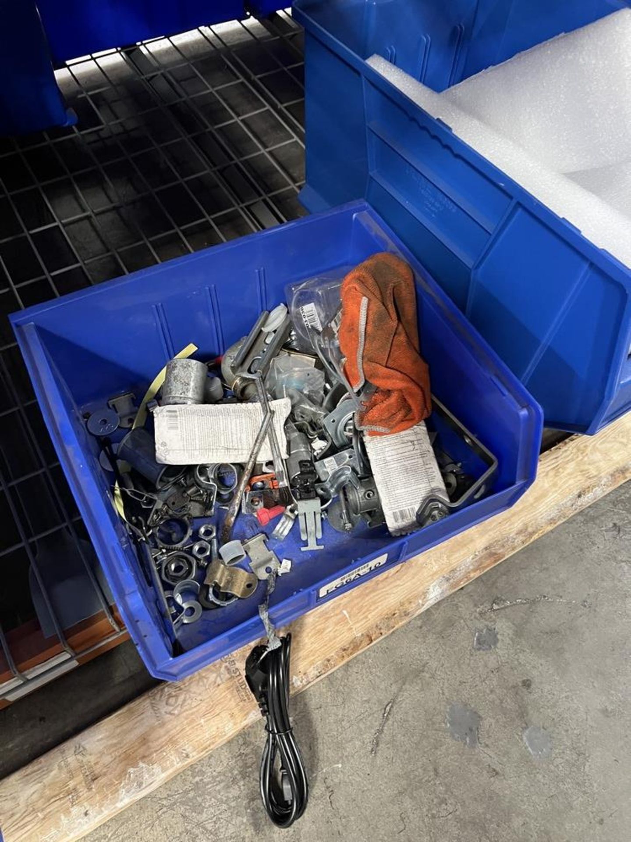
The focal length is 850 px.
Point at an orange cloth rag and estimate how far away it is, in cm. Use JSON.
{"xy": [384, 344], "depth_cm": 75.4}
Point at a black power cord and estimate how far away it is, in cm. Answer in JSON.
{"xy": [279, 735], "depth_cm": 66.4}
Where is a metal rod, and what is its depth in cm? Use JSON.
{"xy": [243, 481], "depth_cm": 75.1}
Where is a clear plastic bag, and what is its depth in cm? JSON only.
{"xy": [315, 305], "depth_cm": 83.5}
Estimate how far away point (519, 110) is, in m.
0.894
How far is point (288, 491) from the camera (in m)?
0.755
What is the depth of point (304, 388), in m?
0.812
